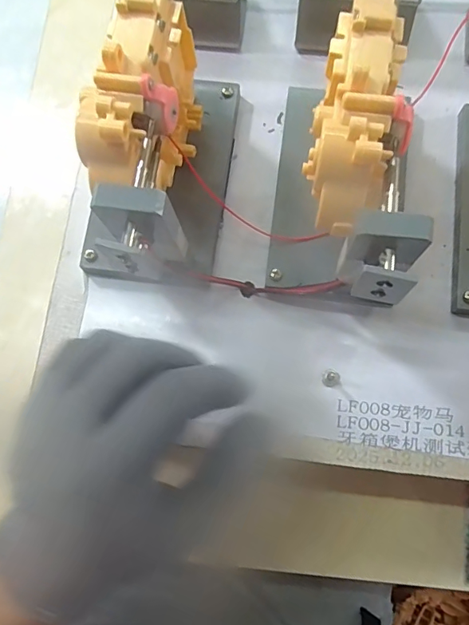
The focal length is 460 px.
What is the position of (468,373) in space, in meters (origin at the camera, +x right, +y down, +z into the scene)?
(0.120, 0.031, 0.229)

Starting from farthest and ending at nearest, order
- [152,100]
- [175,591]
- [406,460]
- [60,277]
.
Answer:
[175,591]
[60,277]
[406,460]
[152,100]

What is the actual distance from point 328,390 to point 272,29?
0.222 meters

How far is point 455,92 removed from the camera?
10.59 inches

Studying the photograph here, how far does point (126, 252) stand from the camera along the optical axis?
0.180 meters

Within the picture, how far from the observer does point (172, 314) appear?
0.248 m

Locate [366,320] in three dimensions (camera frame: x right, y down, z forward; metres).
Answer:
(0.070, 0.004, 0.239)

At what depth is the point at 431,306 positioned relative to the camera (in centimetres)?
23.7

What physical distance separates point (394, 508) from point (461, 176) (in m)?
0.202

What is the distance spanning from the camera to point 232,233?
259mm

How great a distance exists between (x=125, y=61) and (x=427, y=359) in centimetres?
19.5

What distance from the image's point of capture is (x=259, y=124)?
0.896ft

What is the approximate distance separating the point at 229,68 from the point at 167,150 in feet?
0.343

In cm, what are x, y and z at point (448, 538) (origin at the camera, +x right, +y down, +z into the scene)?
(13.3, 14.0, 27.3)

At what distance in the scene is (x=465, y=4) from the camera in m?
0.283

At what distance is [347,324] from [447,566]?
0.167 metres

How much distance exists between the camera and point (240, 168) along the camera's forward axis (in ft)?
0.881

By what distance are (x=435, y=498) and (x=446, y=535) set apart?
0.022m

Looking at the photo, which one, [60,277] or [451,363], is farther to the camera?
[60,277]

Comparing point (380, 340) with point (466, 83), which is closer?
point (380, 340)

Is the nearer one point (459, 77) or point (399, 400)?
point (399, 400)

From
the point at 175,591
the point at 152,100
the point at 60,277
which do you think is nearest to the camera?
the point at 152,100

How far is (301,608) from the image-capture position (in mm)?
386
